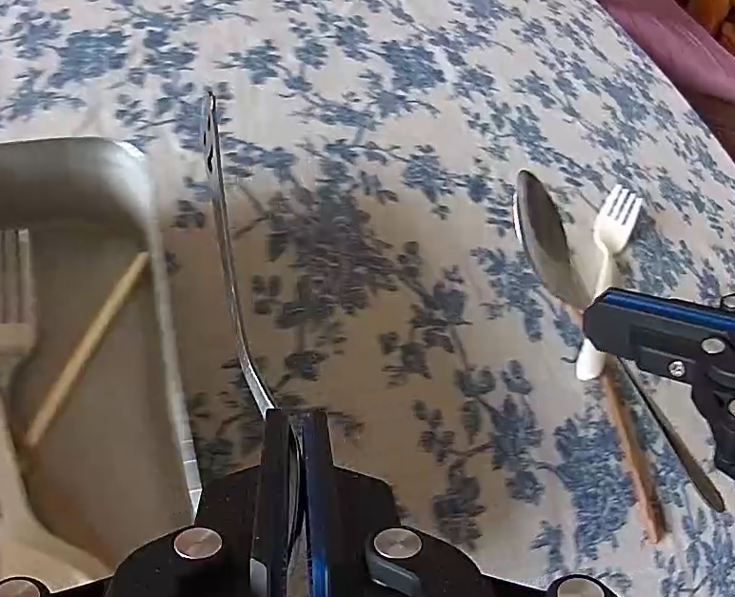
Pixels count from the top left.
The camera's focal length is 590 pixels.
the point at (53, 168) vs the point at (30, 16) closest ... the point at (53, 168)
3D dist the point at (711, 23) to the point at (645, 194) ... 114.9 centimeters
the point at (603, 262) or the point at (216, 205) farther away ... the point at (603, 262)
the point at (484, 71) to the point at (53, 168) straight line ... 34.1 centimeters
